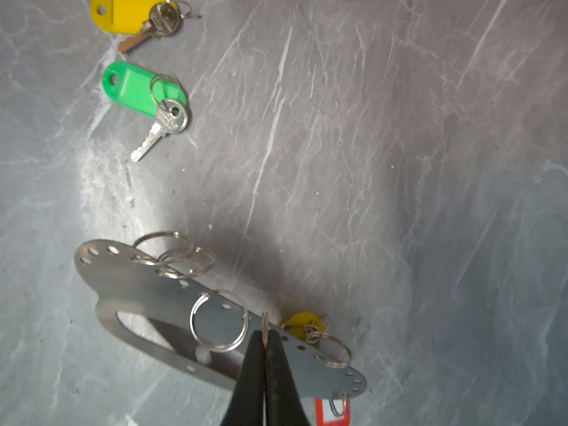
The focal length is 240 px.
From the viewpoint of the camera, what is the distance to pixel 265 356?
3.12 inches

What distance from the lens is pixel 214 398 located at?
154 millimetres

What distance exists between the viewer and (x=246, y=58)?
142 mm

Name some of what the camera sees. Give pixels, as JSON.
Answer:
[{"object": "tilted keyring", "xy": [153, 288]}]

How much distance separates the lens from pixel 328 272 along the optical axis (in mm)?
160

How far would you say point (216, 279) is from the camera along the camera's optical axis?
0.148m

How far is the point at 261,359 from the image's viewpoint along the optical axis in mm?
77

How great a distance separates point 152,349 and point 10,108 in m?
0.156

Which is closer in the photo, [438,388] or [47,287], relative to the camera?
[47,287]

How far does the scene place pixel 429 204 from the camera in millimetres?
168

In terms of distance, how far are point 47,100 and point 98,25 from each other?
51 millimetres

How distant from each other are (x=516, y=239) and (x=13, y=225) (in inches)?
12.72

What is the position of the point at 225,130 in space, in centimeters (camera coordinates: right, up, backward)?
(-3.7, 4.8, -14.3)

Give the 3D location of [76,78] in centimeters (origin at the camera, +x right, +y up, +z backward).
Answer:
(-12.1, 7.4, -12.7)

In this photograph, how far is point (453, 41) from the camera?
0.163m

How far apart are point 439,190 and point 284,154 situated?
107mm

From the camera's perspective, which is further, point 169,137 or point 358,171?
point 358,171
